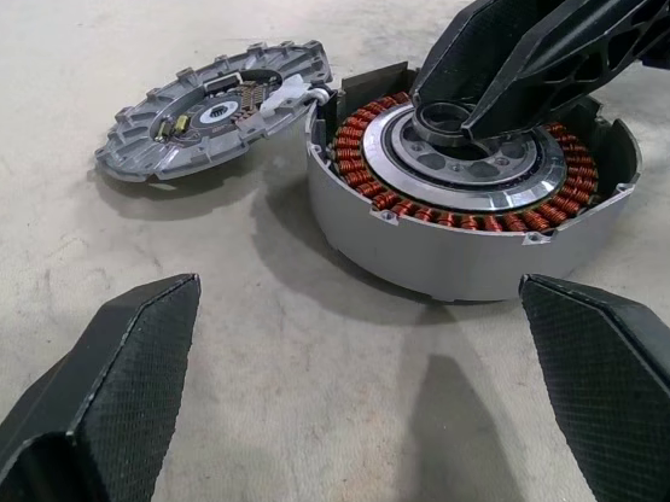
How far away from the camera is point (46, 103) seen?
0.201m

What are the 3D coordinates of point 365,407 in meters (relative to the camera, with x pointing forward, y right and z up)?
(0.106, 0.007, -0.035)

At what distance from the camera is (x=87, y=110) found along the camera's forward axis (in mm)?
196

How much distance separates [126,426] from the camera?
0.066 metres

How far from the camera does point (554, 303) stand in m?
0.089

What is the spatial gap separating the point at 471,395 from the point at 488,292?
0.027 meters

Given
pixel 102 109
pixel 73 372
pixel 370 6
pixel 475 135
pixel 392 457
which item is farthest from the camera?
pixel 370 6

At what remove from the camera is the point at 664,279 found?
135 millimetres

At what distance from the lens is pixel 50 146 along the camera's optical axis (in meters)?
0.178

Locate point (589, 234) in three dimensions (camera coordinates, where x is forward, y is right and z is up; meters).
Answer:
(0.123, 0.065, 0.004)

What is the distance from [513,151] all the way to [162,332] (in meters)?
0.110

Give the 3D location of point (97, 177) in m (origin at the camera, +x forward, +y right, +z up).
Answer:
(0.164, -0.084, 0.026)

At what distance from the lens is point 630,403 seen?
0.067 m

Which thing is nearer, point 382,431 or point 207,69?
point 382,431

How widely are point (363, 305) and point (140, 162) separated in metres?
0.086

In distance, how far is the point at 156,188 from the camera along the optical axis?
0.525 ft

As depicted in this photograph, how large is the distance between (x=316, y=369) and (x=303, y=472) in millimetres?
24

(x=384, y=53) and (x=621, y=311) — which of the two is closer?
(x=621, y=311)

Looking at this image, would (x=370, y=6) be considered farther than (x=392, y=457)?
Yes

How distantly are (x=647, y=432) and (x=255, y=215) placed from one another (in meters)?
0.115

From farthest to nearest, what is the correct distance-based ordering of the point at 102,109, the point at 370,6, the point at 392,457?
the point at 370,6
the point at 102,109
the point at 392,457

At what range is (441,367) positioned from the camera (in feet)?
0.373
